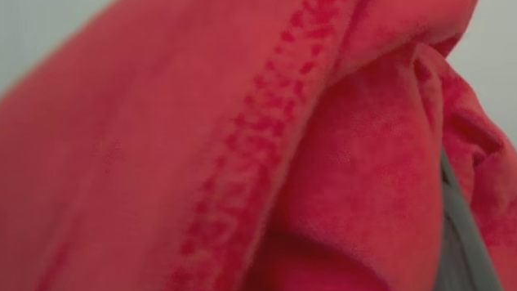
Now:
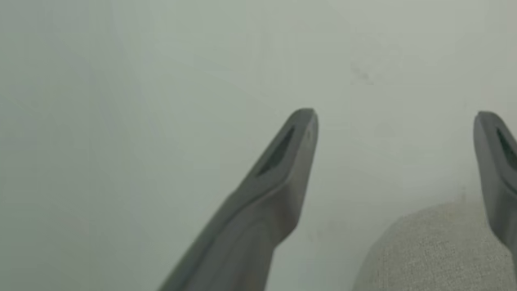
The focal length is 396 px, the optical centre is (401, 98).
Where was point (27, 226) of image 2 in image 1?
out of view
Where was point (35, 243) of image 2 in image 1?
out of view
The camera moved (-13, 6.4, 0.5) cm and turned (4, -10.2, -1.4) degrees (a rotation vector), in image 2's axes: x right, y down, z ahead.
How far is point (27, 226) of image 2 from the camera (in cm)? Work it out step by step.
Match in image 1: out of view, so can't triangulate
Depth ≈ 50.3 cm
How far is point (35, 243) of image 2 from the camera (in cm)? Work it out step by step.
Match in image 1: out of view, so can't triangulate
Depth ≈ 51.2 cm
